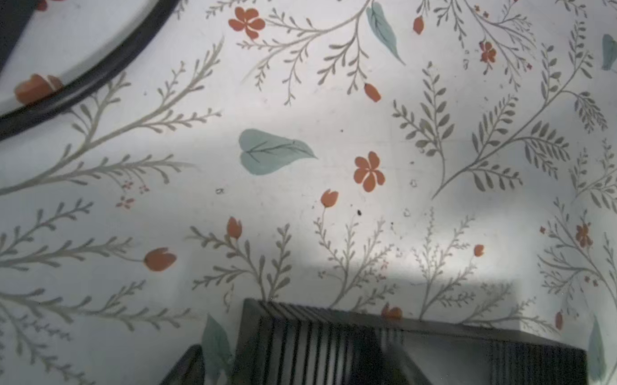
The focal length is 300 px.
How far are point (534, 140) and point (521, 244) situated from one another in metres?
0.058

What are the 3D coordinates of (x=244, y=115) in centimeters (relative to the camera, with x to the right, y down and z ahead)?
(-2.6, -2.9, 12.2)

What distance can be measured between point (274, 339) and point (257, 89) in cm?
9.0

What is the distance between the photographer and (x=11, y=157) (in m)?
0.093

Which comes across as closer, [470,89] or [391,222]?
[391,222]

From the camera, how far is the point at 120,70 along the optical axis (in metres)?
0.104

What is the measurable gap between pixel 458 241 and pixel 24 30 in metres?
0.194

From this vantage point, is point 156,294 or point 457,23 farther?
point 457,23

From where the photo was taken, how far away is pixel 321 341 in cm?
9.4

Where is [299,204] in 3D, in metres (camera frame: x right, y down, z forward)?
(-0.004, 0.005, 0.126)

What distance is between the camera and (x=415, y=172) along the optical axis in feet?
0.488

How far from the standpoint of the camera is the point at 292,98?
131mm

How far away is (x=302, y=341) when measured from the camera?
0.092m

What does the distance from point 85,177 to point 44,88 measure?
32 mm

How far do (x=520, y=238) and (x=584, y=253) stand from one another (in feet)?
0.164

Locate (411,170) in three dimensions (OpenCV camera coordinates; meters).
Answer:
(0.049, -0.010, 0.148)

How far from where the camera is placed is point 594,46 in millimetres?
217

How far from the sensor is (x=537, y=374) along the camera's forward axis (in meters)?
0.121

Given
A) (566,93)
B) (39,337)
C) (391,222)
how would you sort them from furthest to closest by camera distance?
(566,93)
(391,222)
(39,337)

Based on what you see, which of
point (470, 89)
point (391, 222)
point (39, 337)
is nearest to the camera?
point (39, 337)

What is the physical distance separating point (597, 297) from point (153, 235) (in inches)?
9.27

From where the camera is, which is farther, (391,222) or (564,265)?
(564,265)

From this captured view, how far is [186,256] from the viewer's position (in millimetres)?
108
